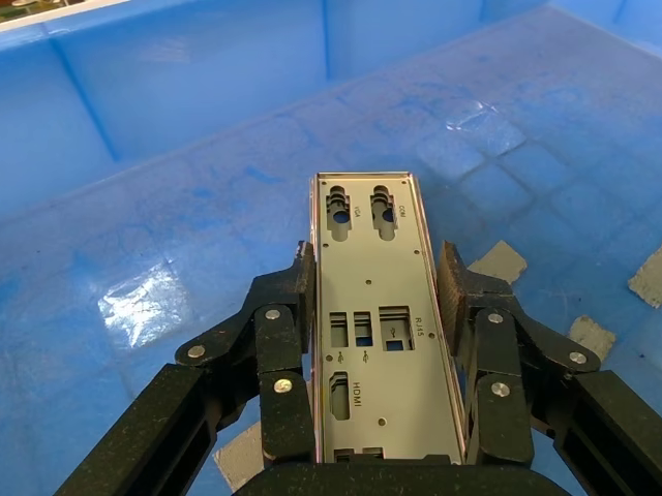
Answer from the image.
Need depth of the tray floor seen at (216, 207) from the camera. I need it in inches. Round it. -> 9 in
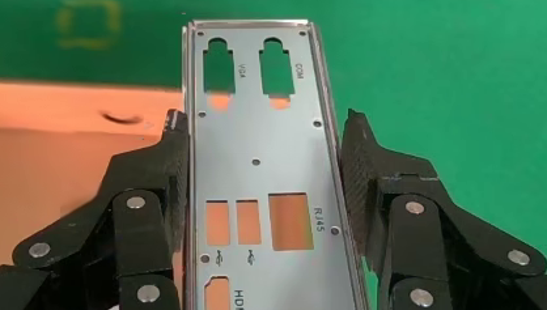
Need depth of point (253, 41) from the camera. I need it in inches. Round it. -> 8 in
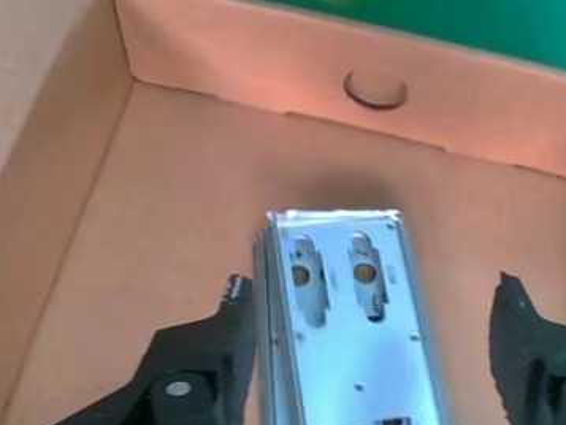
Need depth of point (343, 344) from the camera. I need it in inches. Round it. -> 7 in
